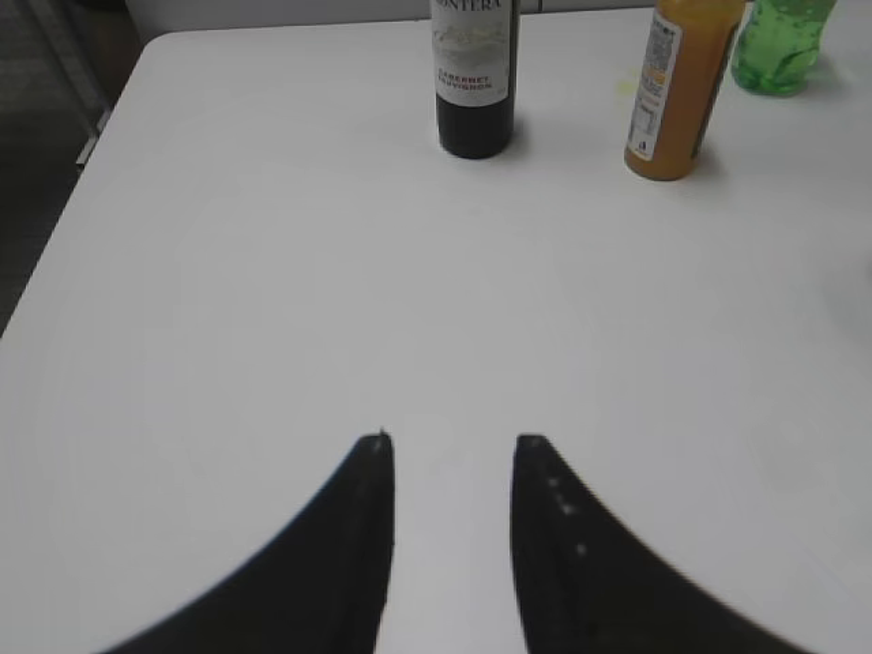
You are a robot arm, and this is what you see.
Question: Quick one: down or up in the image to get the gripper clear of the juice bottle near <691, 30>? Return JSON.
Answer: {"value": "down"}

Question: Tell me: which way should the gripper move sideways to line up with the juice bottle near <691, 30>, left or right? Return JSON.
Answer: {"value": "right"}

Question: For a robot that picked up the dark wine bottle near <473, 30>, which way would it carry it to reach the juice bottle near <691, 30>, left or right in the frame? Return JSON.
Answer: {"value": "right"}

